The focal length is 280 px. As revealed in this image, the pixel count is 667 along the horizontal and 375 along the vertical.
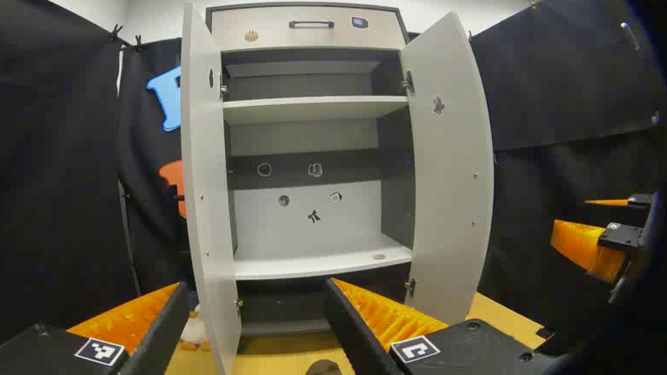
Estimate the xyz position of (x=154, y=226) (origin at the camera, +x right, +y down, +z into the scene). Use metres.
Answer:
(-0.737, 0.204, 0.969)

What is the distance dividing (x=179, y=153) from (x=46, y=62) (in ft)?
2.317

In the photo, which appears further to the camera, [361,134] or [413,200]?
[361,134]

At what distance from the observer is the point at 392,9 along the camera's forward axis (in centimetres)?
63.3

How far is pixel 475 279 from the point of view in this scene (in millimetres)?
440

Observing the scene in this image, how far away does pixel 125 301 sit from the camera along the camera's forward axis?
2.737ft

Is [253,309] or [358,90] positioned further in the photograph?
[358,90]

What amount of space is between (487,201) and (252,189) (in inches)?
26.59

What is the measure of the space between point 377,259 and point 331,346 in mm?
315

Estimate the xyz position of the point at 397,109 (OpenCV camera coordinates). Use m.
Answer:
(0.194, -0.244, 0.752)

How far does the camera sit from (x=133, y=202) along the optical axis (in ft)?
3.068

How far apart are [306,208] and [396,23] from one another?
70.6 centimetres

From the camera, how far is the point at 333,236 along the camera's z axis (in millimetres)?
933

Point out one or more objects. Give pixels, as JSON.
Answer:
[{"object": "shoe cabinet", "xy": [308, 109]}]

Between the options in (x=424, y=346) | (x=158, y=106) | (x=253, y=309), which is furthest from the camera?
(x=158, y=106)

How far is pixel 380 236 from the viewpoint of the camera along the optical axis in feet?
2.909

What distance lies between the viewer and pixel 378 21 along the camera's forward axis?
625 millimetres

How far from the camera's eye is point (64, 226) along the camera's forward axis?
0.556m
